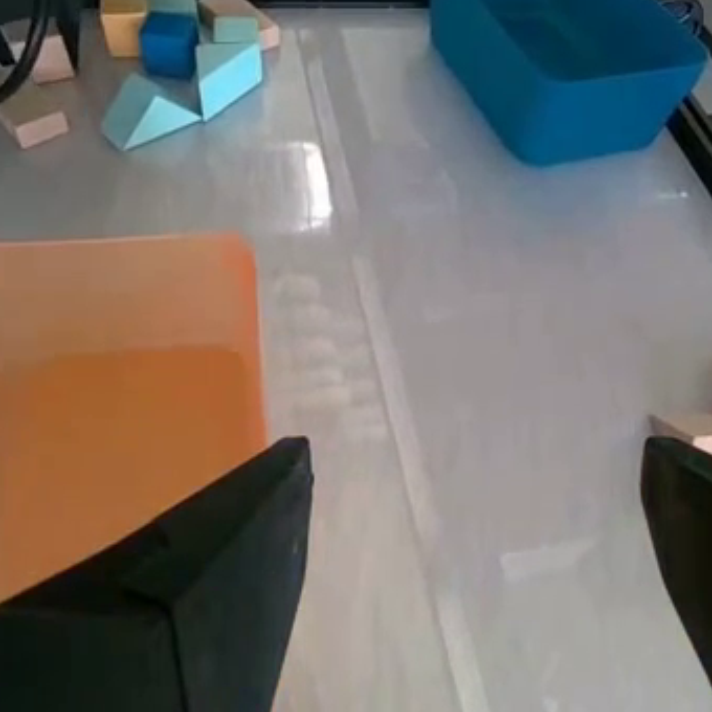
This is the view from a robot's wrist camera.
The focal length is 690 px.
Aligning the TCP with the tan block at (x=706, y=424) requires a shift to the right.
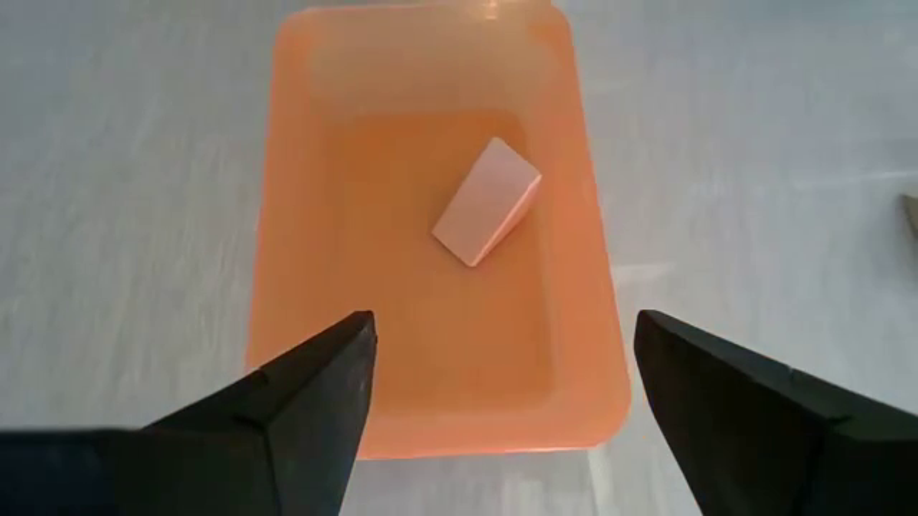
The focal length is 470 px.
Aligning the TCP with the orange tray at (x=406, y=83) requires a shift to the left.
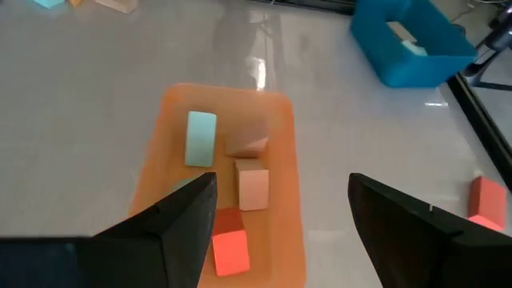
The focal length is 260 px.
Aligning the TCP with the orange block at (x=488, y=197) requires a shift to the right.
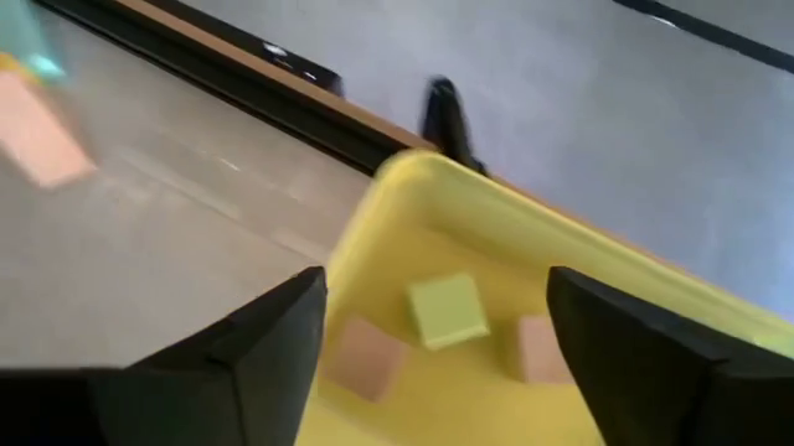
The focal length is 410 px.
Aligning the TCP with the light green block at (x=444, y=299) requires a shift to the right.
